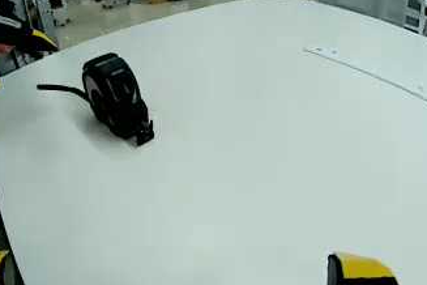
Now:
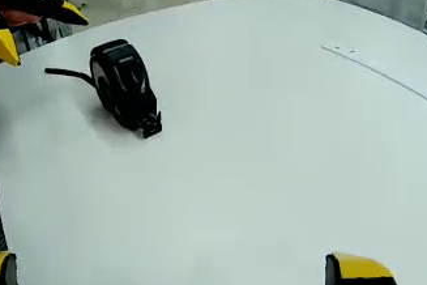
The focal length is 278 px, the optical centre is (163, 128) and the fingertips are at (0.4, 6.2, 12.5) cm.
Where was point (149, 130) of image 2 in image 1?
[142, 137]
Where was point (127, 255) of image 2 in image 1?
[128, 255]
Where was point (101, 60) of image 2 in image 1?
[93, 74]
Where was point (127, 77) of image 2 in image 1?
[119, 89]
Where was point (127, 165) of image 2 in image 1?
[122, 173]
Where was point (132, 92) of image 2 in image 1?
[124, 102]
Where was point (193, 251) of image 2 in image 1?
[191, 255]
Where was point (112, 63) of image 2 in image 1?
[105, 76]
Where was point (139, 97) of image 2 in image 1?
[131, 107]
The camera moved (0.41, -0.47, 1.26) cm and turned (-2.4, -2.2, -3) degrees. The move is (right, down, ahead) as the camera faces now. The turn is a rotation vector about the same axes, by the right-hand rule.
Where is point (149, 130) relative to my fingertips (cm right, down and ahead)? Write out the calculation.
In image 1: (142, 137)
Lens distortion: small
Without the rotation = (142, 137) rotated by (2.4, 2.2, 3) degrees = (153, 125)
Shift in y = 125 - 130 = -5 px, too small to triangulate
Estimated depth ~ 29.2 cm
Right of the camera = (x - centre x) * depth / focal length = (149 - 163) * 29.2 / 278 = -1.5 cm
Down from the camera = (y - centre y) * depth / focal length = (130 - 128) * 29.2 / 278 = 0.2 cm
From the fingertips = (right, down, depth) - fingertips = (-1.5, 0.2, 29.2) - (0.4, 6.2, 12.5) = (-1.9, -6.0, 16.7) cm
Is that point where the fingertips would close? no
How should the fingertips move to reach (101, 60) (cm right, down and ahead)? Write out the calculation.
In image 1: (93, 74)
Lens distortion: small
Without the rotation = (93, 74) rotated by (2.4, 2.2, 3) degrees = (107, 59)
Shift in x = 107 - 101 = 6 px, too small to triangulate
Estimated depth ~ 28.6 cm
Right of the camera ~ -6.7 cm
Down from the camera ~ -7.2 cm
From the fingertips = (right, down, depth) - fingertips = (-6.7, -7.2, 28.6) - (0.4, 6.2, 12.5) = (-7.1, -13.4, 16.1) cm
Is that point where the fingertips would close? no
